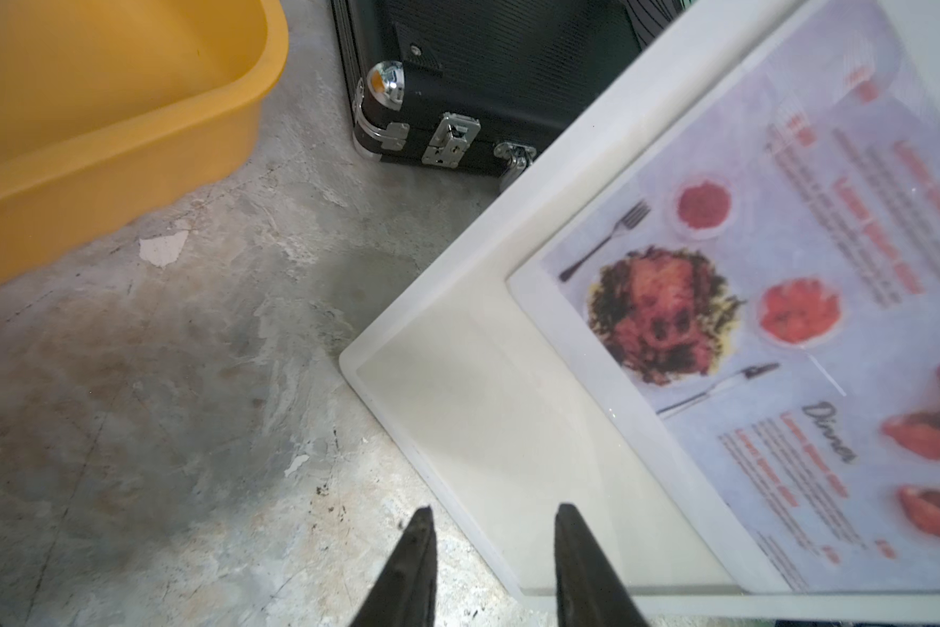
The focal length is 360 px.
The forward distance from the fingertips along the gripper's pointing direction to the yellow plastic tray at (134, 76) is 15 cm.
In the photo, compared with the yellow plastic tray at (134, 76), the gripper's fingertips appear lower.
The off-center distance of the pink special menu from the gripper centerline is 7 cm right.
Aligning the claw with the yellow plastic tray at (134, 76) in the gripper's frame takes 18 cm left and 11 cm up.
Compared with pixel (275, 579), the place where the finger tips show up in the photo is higher.
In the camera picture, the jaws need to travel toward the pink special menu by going up.
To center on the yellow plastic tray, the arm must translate left.
